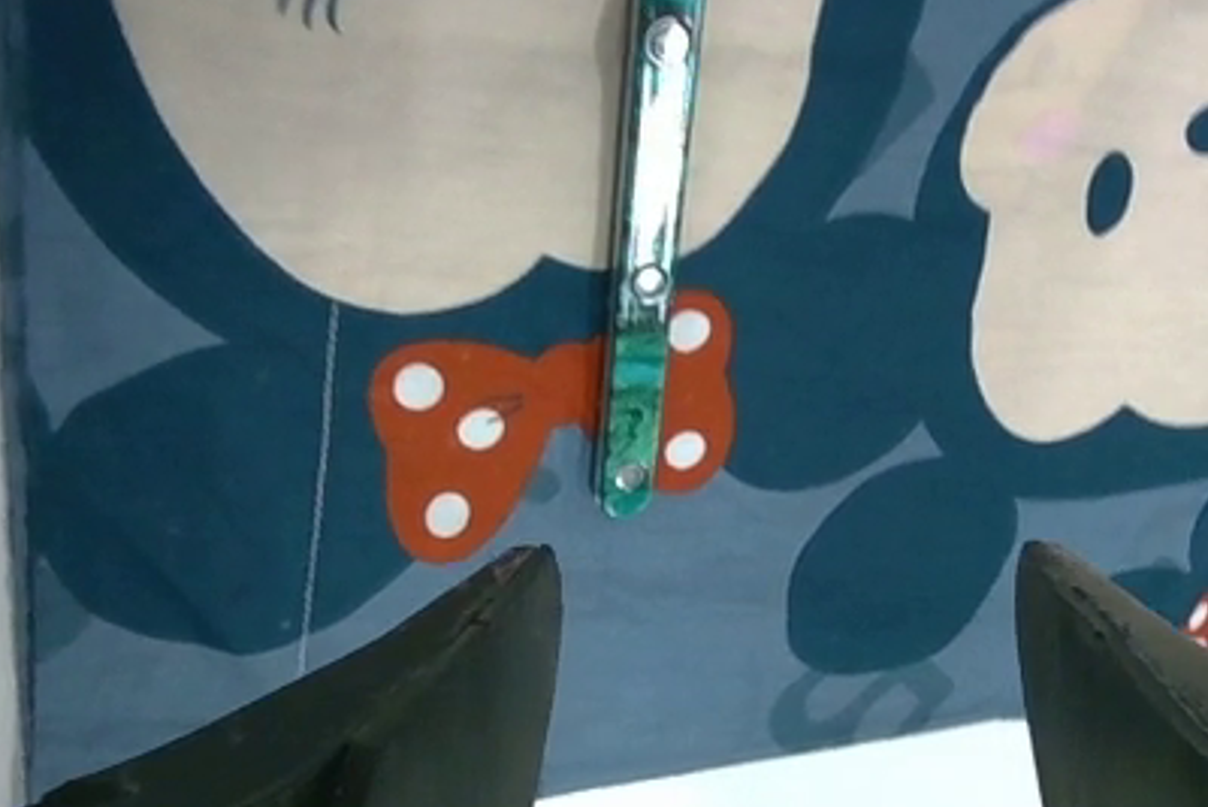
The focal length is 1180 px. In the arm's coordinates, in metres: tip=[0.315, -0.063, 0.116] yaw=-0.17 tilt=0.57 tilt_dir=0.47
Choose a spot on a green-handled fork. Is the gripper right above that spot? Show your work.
Green-handled fork: pixel (656, 173)
Going straight down, the gripper lands at: (548, 282)
Offset right in the image ≈ 0.021 m
Offset up in the image ≈ 0.020 m
Image right, in the arm's axes = (cos(yaw), sin(yaw)) = (cos(-0.17), sin(-0.17)) = (0.986, -0.169)
Image up, in the arm's axes = (-sin(yaw), cos(yaw)) = (0.169, 0.986)
Move = offset right × image right + offset up × image up = 0.021 × (0.986, -0.169) + 0.020 × (0.169, 0.986) = (0.024, 0.016) m
Target = tip + move = (0.315, -0.063) + (0.024, 0.016) = (0.339, -0.047) m
Distance to move = √(0.024² + 0.016²) = 0.029 m
Lined up (within 0.02 m)? 0.029 ≥ 0.02, so no
